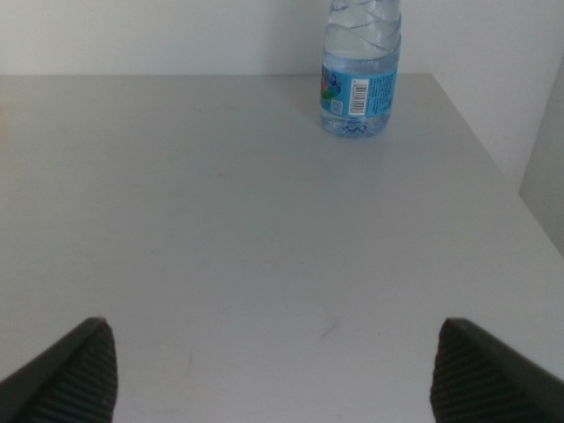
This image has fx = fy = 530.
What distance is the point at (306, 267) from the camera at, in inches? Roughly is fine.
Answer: Roughly 14 in from the viewpoint.
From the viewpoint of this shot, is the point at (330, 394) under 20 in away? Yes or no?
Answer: yes
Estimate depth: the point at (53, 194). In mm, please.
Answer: It's roughly 409 mm from the lens.
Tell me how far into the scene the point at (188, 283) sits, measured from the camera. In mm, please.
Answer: Estimated at 335 mm.
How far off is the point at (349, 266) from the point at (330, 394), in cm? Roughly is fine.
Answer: Close to 10 cm.
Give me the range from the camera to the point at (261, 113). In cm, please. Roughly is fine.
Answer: Around 54 cm.
